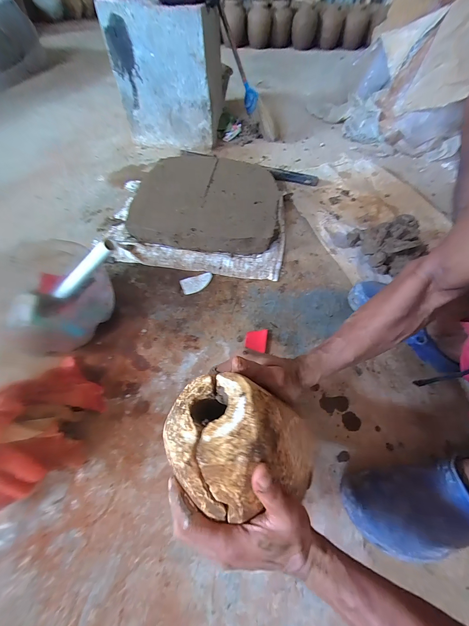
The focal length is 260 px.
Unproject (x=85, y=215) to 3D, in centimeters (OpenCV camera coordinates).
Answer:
(-48.0, -31.6, 82.5)

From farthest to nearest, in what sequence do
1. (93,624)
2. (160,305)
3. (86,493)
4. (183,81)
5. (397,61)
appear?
(397,61)
(183,81)
(160,305)
(86,493)
(93,624)

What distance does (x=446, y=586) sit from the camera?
34.9 centimetres

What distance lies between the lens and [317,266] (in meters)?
0.694

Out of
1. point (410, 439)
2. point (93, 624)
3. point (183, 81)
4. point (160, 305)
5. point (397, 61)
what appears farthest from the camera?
point (397, 61)

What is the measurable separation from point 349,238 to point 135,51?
0.989m

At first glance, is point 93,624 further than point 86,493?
No

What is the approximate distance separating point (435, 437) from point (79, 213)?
108.4cm

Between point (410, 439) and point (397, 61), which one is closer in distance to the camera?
point (410, 439)

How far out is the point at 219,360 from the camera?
0.536m

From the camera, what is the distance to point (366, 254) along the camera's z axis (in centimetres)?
69.7

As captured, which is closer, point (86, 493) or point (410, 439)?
point (86, 493)

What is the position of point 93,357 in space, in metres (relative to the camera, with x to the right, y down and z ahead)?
(-0.290, 0.091, 0.526)

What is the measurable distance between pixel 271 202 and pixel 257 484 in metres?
0.701

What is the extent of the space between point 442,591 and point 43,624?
1.719 ft

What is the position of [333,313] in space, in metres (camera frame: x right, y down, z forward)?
(0.235, 0.000, 0.607)

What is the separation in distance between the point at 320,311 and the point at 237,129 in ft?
3.237

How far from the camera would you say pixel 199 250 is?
707mm

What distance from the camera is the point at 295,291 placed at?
64.5 cm

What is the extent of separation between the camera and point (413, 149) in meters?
1.035

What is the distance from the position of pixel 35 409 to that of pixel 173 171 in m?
0.730

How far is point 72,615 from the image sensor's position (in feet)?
1.078

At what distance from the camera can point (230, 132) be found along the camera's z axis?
1.137 meters
